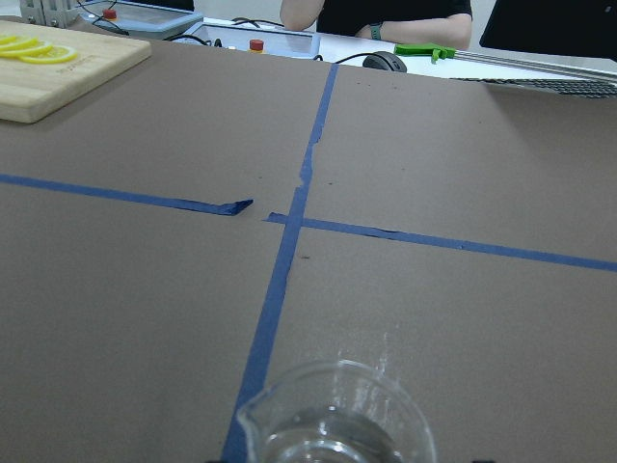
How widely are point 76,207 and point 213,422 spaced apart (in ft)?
0.60

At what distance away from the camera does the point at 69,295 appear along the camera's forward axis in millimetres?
229

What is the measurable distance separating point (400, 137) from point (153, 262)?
11.12 inches

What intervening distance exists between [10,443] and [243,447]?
87 mm

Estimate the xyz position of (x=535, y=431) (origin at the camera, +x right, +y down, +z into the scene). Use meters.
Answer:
(0.098, 0.088, 0.193)

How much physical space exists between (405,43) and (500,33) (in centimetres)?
60.5

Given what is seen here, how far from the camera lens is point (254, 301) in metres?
0.24

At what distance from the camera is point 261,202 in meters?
0.32

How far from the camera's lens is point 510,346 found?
0.23m

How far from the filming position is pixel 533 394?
0.21 m

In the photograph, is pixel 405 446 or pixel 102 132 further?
pixel 102 132

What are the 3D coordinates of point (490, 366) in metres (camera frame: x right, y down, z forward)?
(0.089, 0.067, 0.221)

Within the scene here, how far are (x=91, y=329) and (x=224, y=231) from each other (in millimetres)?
100

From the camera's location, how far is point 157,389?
191mm

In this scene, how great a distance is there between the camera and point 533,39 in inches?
25.82

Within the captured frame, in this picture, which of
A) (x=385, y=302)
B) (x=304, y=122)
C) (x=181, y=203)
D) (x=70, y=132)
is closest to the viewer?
(x=385, y=302)

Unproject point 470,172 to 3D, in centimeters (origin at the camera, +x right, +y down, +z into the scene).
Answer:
(14.3, -5.1, 39.7)

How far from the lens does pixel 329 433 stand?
0.17 meters

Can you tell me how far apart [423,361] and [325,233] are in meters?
0.11

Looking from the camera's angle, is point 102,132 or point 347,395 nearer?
point 347,395

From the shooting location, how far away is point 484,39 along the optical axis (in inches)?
25.65

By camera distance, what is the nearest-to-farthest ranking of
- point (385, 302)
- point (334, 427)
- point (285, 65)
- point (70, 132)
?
point (334, 427) → point (385, 302) → point (70, 132) → point (285, 65)

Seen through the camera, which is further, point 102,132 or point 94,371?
point 102,132
